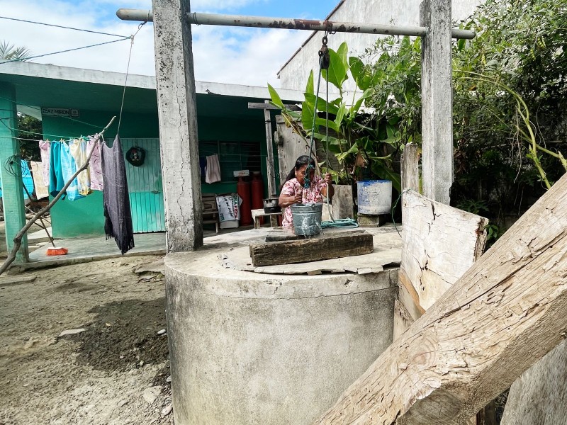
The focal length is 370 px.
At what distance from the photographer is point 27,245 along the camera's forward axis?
7.34 m

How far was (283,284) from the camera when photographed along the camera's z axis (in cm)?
230

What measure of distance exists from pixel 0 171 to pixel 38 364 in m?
5.16

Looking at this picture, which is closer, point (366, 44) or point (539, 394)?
point (539, 394)

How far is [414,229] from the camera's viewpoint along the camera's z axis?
2229 mm

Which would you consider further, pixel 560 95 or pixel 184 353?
pixel 560 95

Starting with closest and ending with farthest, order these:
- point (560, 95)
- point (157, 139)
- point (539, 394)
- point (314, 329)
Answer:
point (539, 394), point (314, 329), point (560, 95), point (157, 139)

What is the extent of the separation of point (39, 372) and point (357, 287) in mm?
3366

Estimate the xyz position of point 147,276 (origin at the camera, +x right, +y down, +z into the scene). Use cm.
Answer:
(-248, 117, 667)

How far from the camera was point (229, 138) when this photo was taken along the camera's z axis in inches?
404

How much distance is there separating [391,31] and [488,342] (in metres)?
2.90

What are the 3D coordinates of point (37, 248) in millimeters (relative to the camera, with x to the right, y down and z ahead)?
(-5832, 867, 8680)

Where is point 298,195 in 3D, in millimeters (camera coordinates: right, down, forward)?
(192, -218, 4598)

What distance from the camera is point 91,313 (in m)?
5.06

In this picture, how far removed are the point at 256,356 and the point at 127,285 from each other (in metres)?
4.59

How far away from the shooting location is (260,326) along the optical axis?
7.66 feet

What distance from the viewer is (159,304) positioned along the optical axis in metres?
5.25

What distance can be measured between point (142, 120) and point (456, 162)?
7.92 metres

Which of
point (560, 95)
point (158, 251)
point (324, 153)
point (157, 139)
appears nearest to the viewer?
point (560, 95)

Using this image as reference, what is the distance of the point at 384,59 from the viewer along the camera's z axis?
4.56 metres

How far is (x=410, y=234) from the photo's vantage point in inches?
91.0

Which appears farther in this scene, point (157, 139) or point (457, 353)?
point (157, 139)

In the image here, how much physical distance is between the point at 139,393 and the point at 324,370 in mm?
1949
